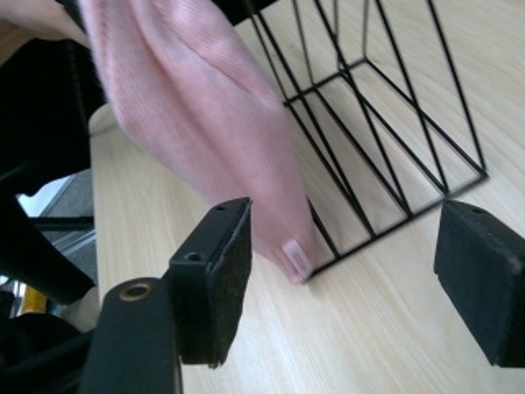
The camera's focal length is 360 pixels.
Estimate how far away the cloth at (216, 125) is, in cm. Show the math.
Actual size ≈ 6.7 cm
Edges: (161, 161), (273, 89)
Size in pixels = sqrt((273 - 161)^2 + (161 - 89)^2) = 133 px
Distance from the camera = focal length * actual size / size in pixels = 360 * 6.7 / 133 = 18.1 cm
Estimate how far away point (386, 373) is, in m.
0.216
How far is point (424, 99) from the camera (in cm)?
31.6
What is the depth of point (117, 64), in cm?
14.8
